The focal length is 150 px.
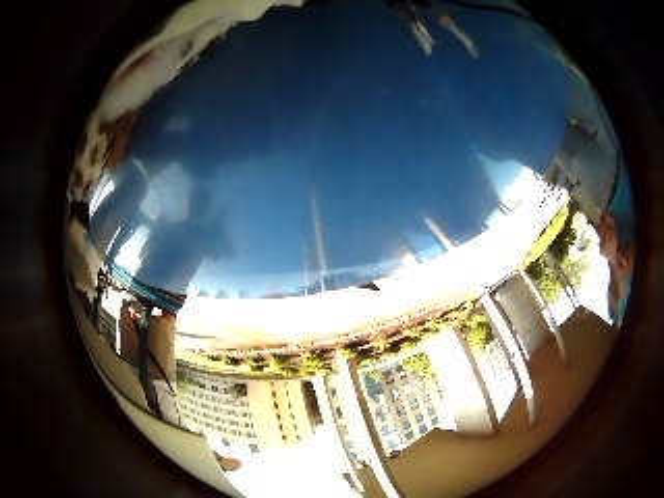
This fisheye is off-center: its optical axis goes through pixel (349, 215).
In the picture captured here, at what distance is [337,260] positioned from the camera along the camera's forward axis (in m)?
0.129

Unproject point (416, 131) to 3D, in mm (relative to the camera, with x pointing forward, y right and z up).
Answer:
(70, 37, 54)

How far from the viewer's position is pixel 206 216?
0.072 meters

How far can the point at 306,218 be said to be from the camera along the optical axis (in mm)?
93

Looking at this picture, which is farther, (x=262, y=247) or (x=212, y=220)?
(x=262, y=247)

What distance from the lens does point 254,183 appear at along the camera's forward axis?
69 millimetres

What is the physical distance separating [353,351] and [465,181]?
5435 millimetres

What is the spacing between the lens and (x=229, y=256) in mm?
97

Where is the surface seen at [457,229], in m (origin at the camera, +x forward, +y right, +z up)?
(0.145, 0.119, 0.003)

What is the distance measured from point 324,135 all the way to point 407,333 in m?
5.926

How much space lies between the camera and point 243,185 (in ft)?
0.224

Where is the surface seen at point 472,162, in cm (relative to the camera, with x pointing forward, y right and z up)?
(9.0, 9.4, 5.2)

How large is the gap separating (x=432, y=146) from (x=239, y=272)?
0.546 ft

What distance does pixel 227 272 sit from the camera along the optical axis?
0.109 metres

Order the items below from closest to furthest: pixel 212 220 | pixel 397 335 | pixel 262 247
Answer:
pixel 212 220
pixel 262 247
pixel 397 335

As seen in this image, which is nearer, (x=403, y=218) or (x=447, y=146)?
(x=447, y=146)

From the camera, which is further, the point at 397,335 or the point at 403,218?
the point at 397,335

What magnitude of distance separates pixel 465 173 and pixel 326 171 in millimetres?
104

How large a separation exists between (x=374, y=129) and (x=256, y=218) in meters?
0.080

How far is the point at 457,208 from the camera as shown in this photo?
121 millimetres

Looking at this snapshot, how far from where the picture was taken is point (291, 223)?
3.61 inches

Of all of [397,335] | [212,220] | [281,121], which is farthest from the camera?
[397,335]

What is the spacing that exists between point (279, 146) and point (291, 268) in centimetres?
9.4
